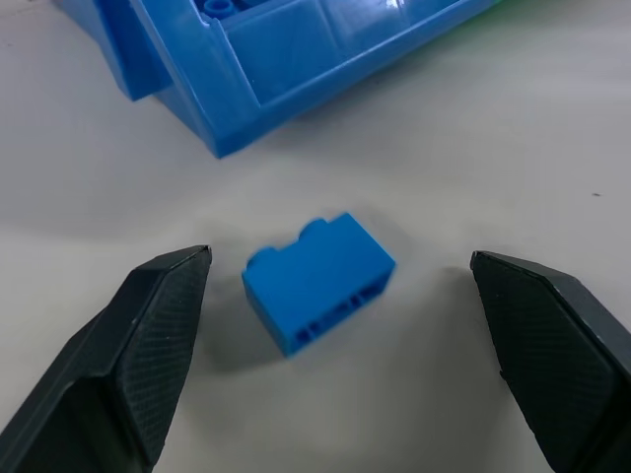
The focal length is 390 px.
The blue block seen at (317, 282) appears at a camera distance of 8.8 cm.
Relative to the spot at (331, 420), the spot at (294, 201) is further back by 3.2 cm.
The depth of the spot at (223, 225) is 11.3 cm.
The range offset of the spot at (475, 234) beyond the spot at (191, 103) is 2.1 cm.
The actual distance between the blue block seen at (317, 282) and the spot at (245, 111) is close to 4.3 cm.
